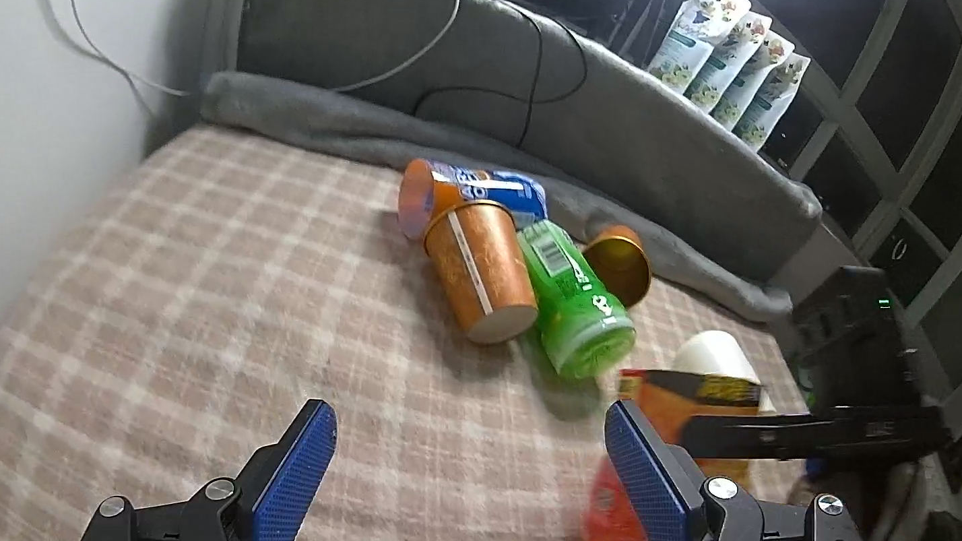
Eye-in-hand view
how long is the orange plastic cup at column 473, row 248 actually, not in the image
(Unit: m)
0.099
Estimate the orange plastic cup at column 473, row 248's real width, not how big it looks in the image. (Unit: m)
0.057
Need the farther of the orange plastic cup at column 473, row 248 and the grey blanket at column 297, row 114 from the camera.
grey blanket
